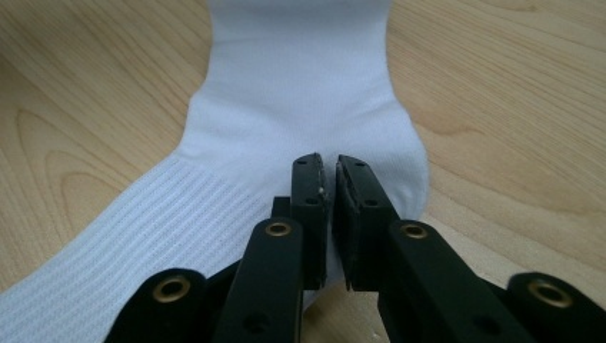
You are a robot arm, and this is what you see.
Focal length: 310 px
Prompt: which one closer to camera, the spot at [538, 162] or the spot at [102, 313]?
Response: The spot at [102, 313].

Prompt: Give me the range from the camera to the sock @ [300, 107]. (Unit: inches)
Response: About 4.8 inches.

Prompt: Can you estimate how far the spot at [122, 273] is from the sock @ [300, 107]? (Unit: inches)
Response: About 3.3 inches.

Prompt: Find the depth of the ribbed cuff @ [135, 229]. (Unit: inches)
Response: About 4.3 inches.

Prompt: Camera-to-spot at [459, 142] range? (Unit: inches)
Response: About 5.0 inches.

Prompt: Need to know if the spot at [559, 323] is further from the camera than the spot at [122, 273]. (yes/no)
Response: No.

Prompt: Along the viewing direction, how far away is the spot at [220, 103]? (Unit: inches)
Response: About 5.0 inches.

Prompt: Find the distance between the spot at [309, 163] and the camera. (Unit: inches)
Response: About 3.7 inches.

